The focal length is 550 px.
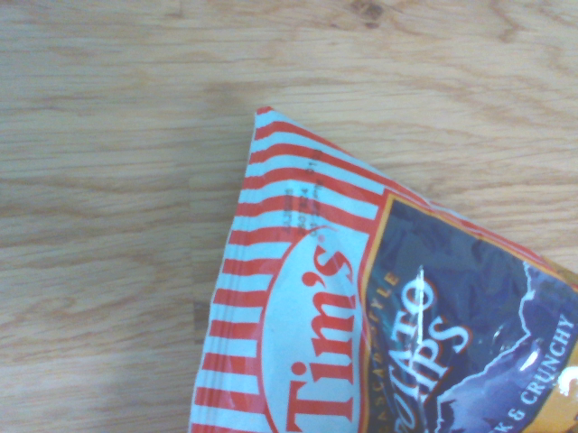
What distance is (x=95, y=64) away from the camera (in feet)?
0.525

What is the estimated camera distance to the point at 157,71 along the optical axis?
0.542 ft

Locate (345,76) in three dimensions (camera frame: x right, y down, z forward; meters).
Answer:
(0.018, -0.045, 0.184)

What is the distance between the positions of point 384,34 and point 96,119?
100mm

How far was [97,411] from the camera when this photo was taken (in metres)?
0.150

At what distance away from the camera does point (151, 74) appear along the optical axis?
0.540 ft

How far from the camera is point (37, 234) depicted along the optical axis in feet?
0.493

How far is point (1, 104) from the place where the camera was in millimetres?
152

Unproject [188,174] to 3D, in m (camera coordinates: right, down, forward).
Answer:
(-0.031, -0.011, 0.164)

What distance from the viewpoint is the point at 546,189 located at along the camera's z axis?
201mm

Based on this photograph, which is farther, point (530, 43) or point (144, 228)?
point (530, 43)

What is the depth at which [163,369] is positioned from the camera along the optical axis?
15.6 cm

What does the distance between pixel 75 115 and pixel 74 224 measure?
31 millimetres

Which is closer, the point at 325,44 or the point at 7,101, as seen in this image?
the point at 7,101

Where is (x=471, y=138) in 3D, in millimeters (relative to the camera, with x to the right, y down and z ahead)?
(64, -26, 195)

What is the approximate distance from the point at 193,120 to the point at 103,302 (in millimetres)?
59

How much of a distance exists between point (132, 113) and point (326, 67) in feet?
0.212

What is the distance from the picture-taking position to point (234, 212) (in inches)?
6.58

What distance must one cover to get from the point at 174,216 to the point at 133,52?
0.165 feet

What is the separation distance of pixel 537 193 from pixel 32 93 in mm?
170

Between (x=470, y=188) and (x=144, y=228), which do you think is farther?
(x=470, y=188)
